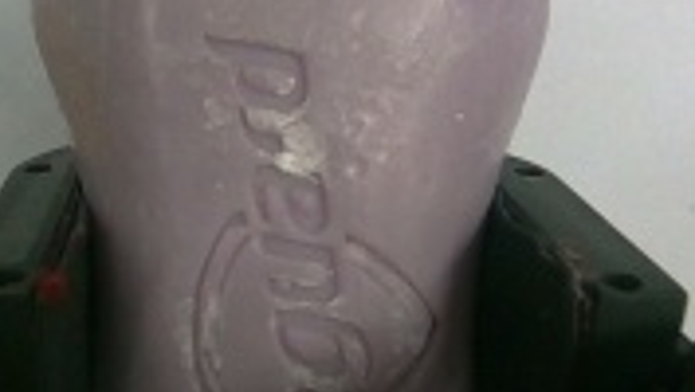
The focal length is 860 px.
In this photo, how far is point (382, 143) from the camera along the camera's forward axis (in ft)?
0.256

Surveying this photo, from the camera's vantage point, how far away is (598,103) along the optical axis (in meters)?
0.172

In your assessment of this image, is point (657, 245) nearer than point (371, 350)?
No

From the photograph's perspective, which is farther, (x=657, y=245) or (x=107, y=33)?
(x=657, y=245)

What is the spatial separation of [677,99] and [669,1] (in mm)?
19

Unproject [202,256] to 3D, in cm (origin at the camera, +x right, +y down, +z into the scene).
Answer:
(-1.3, 0.6, 7.7)

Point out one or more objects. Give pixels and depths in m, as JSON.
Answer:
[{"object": "pale lilac soap bar", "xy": [296, 166], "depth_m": 0.076}]

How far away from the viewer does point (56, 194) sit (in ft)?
0.281

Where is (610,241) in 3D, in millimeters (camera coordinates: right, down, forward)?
(24, 4, 84)

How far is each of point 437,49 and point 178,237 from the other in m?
0.029

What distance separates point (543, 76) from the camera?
0.170m

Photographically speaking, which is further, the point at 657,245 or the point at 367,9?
the point at 657,245

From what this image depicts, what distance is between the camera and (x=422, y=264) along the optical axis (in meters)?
0.081

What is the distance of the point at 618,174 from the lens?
0.174 metres

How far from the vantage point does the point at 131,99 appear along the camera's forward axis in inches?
2.96

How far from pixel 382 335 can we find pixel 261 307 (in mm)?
12

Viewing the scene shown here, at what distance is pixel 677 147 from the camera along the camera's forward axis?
0.575ft

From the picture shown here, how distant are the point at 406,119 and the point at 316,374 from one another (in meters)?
0.025
